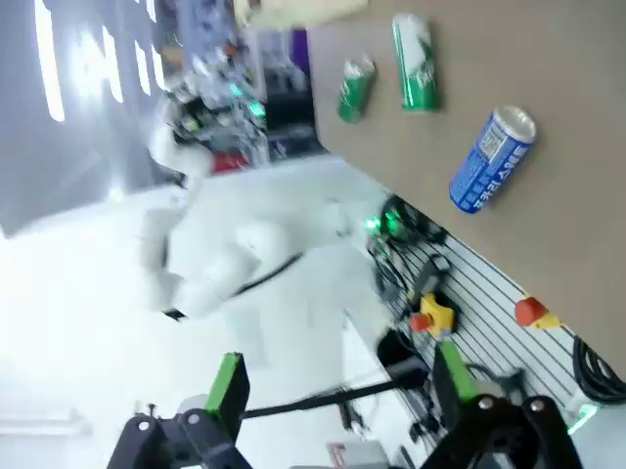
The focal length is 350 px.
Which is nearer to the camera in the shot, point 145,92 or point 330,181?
point 330,181

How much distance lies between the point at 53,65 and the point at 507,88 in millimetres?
3107

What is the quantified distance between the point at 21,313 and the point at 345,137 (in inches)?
80.85

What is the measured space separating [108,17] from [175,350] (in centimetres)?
376.0

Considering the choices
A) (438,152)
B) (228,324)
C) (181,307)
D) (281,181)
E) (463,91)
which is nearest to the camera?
(463,91)

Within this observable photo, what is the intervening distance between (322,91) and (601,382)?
89.2cm

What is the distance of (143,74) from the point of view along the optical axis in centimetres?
358.5

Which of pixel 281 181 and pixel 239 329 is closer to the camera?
pixel 281 181

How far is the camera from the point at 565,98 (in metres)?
0.25

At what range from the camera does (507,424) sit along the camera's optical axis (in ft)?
0.27

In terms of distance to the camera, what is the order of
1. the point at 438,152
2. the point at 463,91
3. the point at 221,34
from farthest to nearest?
1. the point at 221,34
2. the point at 438,152
3. the point at 463,91

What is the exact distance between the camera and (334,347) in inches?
91.48

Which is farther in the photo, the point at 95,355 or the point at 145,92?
the point at 145,92

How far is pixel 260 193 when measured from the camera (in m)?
1.69

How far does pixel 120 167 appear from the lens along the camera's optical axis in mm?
3264

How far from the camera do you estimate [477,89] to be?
0.37 metres

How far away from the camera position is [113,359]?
181.7 cm

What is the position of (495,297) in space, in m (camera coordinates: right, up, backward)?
(0.336, -0.100, -0.591)

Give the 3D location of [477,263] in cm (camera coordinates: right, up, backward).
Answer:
(31.5, -3.8, -62.9)

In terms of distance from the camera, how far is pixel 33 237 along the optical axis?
4.681ft

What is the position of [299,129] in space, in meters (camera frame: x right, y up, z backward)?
(-0.148, 1.185, -3.528)

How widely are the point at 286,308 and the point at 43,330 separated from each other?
1517 mm

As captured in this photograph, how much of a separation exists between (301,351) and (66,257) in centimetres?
154.6
